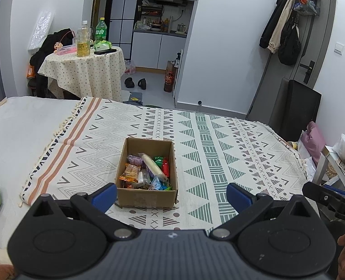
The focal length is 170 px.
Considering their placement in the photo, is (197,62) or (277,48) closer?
(277,48)

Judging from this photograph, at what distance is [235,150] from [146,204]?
1.613ft

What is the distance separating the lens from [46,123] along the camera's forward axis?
0.662m

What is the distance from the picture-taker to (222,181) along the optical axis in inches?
22.36

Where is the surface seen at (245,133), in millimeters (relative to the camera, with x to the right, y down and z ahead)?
(396, -33, 845)

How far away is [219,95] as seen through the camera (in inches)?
73.31

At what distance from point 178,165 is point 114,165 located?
230mm

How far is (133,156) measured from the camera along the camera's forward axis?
0.532m

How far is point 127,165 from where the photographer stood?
0.512 metres

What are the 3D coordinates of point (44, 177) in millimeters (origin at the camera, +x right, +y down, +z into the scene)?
(-423, 121, 426)

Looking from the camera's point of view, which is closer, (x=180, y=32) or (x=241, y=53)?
(x=241, y=53)

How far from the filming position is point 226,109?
6.453 ft

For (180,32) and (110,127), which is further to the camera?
(180,32)

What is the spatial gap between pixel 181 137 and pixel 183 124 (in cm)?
11.1

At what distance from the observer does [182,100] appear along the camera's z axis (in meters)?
1.905

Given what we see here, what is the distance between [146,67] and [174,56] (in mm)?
536

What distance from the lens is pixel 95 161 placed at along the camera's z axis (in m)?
0.552
